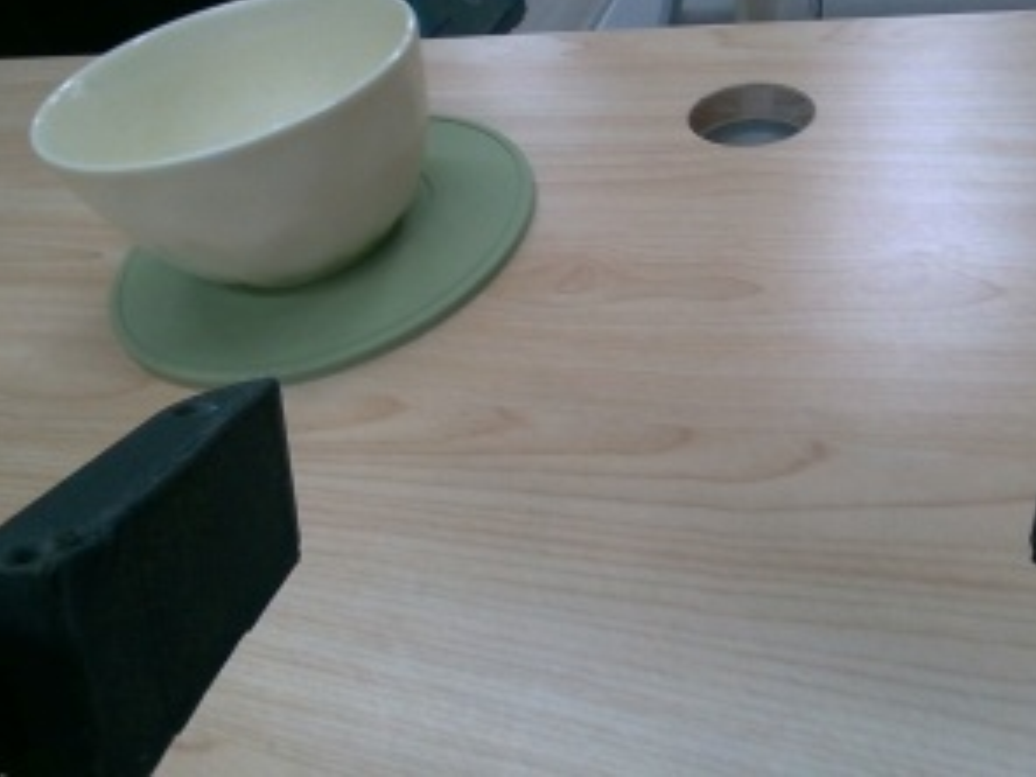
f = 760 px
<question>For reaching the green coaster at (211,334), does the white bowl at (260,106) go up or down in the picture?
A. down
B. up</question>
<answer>A</answer>
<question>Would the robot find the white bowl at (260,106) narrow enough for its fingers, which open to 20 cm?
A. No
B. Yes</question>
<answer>B</answer>
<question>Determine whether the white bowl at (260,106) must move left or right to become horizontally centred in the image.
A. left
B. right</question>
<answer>B</answer>
